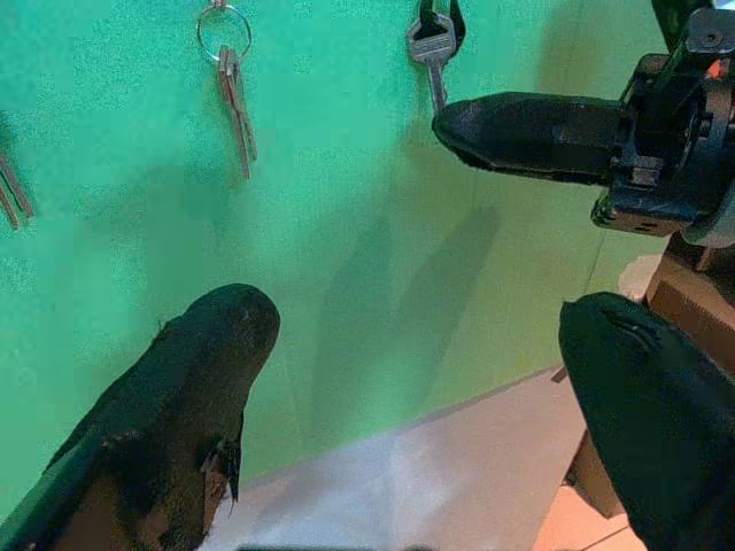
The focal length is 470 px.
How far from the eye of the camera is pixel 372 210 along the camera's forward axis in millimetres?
228

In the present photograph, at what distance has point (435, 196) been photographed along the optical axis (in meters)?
0.237

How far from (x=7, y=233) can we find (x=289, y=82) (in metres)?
0.119

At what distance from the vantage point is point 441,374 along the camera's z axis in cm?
33.3

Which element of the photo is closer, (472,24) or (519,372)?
(472,24)

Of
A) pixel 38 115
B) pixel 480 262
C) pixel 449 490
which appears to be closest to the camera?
pixel 38 115

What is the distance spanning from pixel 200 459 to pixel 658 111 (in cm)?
16.6

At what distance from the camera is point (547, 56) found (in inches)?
8.38

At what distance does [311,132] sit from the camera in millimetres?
195

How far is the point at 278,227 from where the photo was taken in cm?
21.4

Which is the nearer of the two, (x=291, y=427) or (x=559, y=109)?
(x=559, y=109)

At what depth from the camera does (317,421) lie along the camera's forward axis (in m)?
0.308

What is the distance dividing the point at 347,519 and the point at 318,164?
33.5 centimetres

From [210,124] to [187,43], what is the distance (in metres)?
0.029

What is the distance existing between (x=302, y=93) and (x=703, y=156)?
0.141m

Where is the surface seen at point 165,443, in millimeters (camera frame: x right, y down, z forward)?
(-27, 22, 61)

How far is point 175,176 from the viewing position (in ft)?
0.602

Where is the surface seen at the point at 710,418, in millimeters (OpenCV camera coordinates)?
(45, 19, 62)

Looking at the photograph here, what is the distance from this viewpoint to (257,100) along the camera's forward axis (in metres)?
0.180

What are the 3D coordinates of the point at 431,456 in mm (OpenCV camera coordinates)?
(51, 156, 401)

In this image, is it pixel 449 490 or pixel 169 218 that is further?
pixel 449 490

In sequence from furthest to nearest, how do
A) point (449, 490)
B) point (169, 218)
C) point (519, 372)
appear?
point (449, 490), point (519, 372), point (169, 218)

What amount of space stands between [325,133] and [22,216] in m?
0.118
